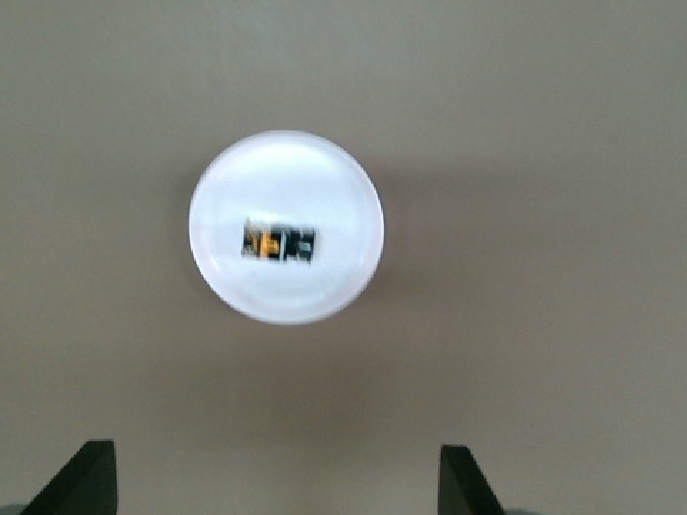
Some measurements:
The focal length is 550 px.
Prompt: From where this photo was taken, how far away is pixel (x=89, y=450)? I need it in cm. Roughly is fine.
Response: About 15 cm from the camera.

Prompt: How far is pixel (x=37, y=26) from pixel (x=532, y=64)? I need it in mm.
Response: They're about 445 mm apart.

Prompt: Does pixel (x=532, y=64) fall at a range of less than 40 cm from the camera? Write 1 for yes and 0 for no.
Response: 0

